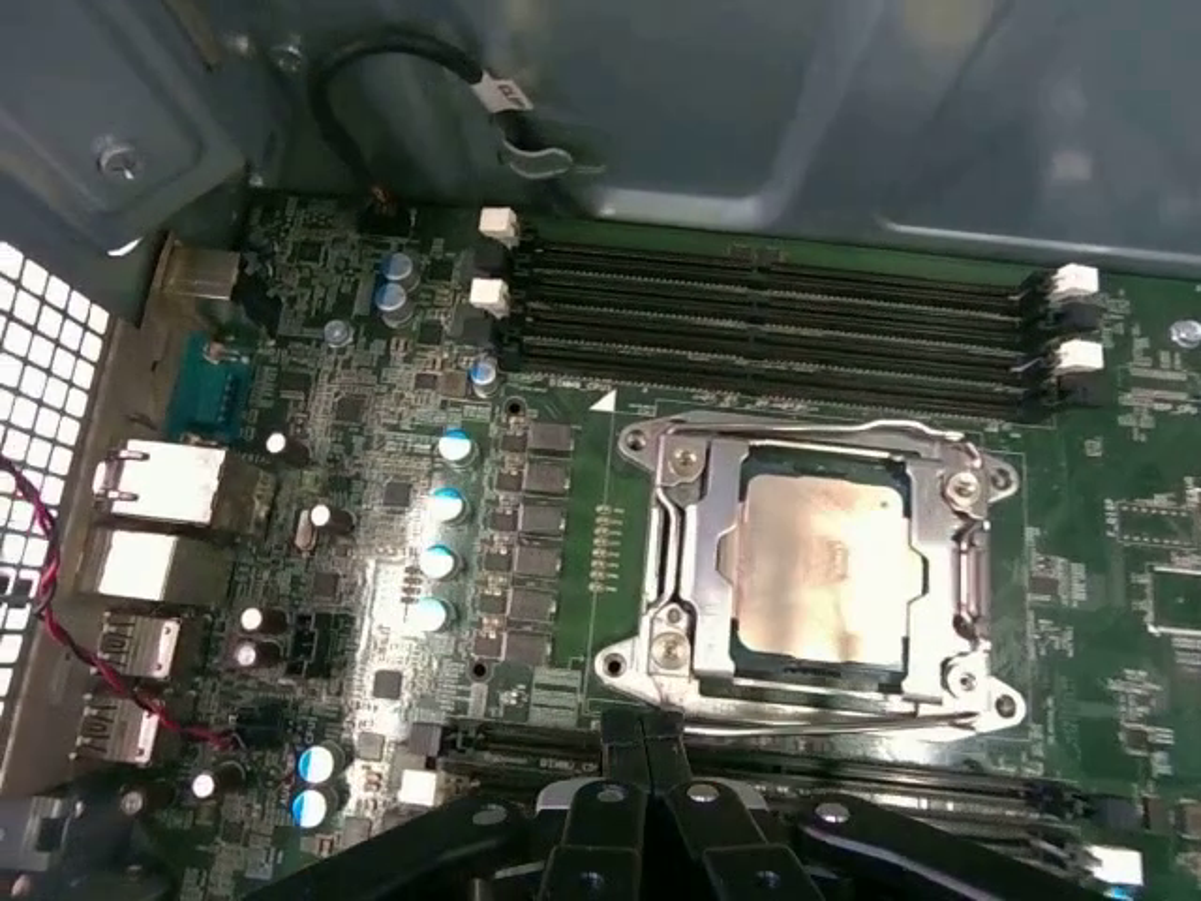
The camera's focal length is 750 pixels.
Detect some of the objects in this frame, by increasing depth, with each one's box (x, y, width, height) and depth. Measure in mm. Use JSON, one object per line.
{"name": "silver ethernet port", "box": [81, 526, 152, 80], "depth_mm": 155}
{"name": "silver ethernet port", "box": [94, 439, 182, 96], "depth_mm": 159}
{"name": "blue-topped capacitor", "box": [289, 786, 47, 44], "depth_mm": 163}
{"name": "blue-topped capacitor", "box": [296, 741, 51, 44], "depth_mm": 165}
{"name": "blue-topped capacitor", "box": [403, 597, 51, 37], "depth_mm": 173}
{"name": "blue-topped capacitor", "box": [418, 544, 42, 36], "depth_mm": 176}
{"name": "blue-topped capacitor", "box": [428, 486, 41, 40], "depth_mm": 179}
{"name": "black cable", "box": [308, 30, 231, 171], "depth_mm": 179}
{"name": "blue-topped capacitor", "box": [437, 428, 40, 39], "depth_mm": 182}
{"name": "green motherboard", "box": [154, 195, 1047, 706], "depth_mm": 185}
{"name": "blue-topped capacitor", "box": [467, 355, 34, 43], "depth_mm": 186}
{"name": "blue-topped capacitor", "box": [373, 282, 40, 46], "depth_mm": 191}
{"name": "blue-topped capacitor", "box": [379, 252, 41, 41], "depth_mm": 193}
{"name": "black RAM slot", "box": [505, 342, 521, 77], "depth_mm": 194}
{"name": "black RAM slot", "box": [522, 304, 501, 83], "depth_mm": 196}
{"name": "black RAM slot", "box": [514, 276, 505, 75], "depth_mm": 197}

